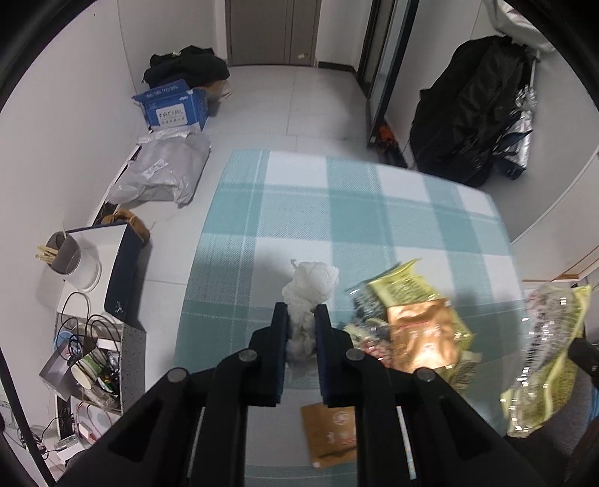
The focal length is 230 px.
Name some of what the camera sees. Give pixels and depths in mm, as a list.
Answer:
- brown sachet [329,434]: 147 mm
- crumpled tissue [310,288]: 135 mm

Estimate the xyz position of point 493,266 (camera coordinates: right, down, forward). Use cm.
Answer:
(27.1, 1.5, 23.6)

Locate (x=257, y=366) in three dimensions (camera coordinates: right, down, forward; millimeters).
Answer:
(-15, 39, 74)

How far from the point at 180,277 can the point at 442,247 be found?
675mm

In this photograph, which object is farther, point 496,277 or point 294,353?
point 496,277

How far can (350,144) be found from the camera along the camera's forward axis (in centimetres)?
102.1

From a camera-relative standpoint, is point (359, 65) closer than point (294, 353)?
No

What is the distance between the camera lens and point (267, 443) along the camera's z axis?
0.14 m

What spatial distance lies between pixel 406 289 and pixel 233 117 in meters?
1.29

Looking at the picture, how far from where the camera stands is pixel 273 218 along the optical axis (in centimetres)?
24.1

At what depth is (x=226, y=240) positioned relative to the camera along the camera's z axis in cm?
22.4

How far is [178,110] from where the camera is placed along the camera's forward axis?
84.3cm

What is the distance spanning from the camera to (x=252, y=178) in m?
0.27

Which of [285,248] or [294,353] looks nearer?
[294,353]

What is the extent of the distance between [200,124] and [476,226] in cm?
122.4

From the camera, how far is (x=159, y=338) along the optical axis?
545mm

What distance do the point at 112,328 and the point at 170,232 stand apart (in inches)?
15.50

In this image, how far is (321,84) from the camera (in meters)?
1.43
